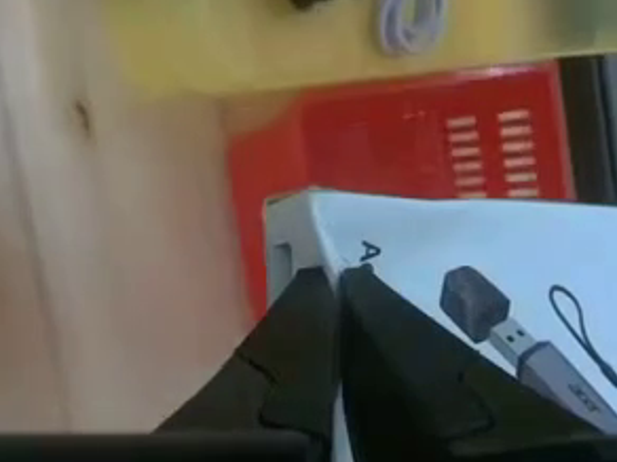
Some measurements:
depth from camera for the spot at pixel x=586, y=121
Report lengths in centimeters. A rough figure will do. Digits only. 41
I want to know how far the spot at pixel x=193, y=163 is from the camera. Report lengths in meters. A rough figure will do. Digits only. 0.24
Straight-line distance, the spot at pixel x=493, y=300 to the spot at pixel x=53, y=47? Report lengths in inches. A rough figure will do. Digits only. 6
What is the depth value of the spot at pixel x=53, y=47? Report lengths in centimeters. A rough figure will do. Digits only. 21
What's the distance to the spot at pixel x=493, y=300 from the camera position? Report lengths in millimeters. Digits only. 129
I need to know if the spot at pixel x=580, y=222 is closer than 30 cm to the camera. yep
